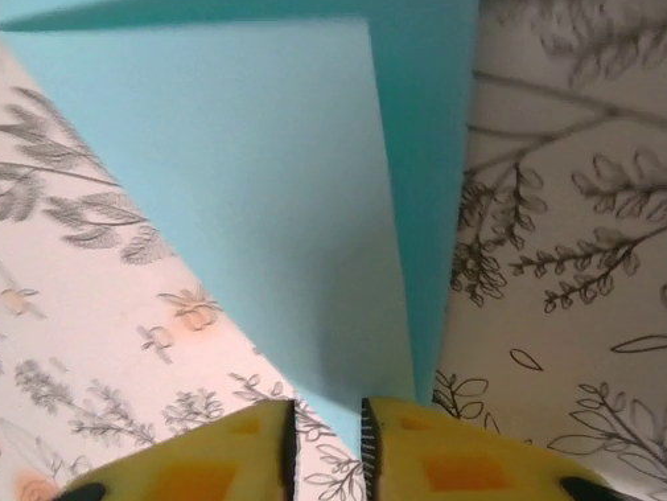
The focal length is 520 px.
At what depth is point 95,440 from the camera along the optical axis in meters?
0.152

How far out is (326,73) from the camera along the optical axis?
81 millimetres

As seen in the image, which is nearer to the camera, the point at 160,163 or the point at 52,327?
the point at 160,163

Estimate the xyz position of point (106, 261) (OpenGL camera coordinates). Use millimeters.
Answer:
(-53, -2, -120)

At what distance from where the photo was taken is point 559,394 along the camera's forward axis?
3.48 inches

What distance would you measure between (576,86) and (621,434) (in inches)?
2.25

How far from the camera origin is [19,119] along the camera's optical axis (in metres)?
0.114

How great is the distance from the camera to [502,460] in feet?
0.229

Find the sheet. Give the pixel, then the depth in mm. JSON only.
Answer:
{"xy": [214, 200], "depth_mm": 99}

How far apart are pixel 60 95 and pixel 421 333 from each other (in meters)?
0.089

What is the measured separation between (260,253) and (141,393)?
61mm

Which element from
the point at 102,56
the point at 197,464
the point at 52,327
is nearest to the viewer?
the point at 197,464

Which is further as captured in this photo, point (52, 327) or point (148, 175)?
point (52, 327)

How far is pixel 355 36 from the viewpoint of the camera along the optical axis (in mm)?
77

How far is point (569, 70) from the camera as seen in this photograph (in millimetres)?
69

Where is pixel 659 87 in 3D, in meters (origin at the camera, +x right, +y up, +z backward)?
(0.042, 0.021, -0.066)

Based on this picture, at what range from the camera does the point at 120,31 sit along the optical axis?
0.305ft

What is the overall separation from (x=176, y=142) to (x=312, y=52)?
0.034 metres
